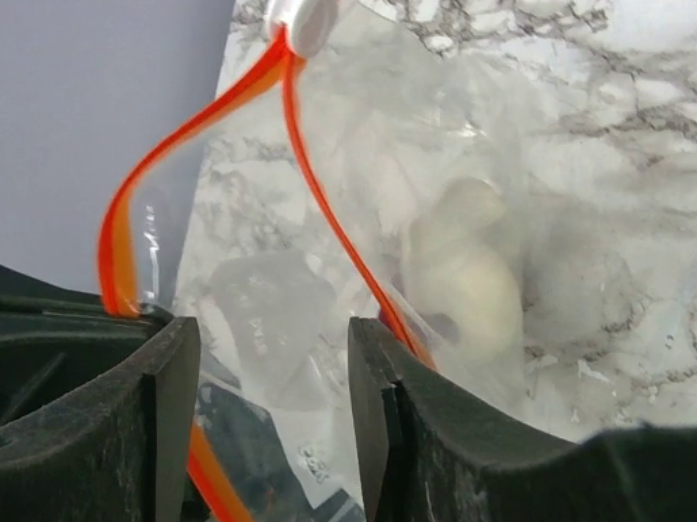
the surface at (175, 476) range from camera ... 11.6 cm
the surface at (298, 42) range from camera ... 13.3 cm
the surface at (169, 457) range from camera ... 11.0 cm
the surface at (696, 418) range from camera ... 27.9 cm
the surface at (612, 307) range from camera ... 30.9 cm
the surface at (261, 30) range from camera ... 57.6 cm
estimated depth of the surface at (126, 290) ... 17.3 cm
